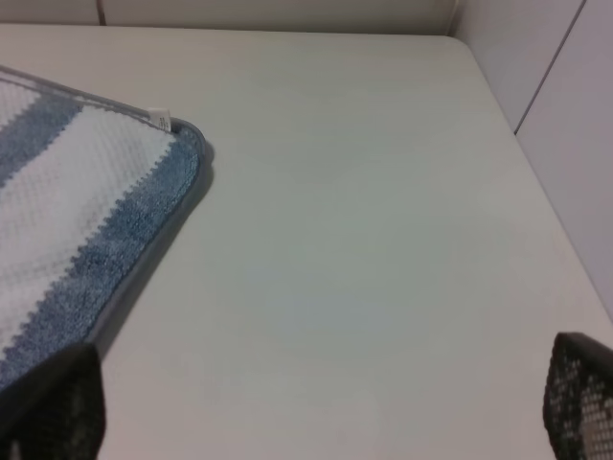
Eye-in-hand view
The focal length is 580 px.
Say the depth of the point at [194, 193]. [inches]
Estimated at 19.6 in.
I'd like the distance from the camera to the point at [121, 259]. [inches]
I'd say 16.6 in.
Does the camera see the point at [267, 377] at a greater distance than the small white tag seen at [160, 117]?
No
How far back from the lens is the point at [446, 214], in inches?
Roughly 20.2 in.
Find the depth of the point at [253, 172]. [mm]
524 mm from the camera.
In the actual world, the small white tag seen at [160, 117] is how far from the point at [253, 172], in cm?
The distance is about 9.2 cm.
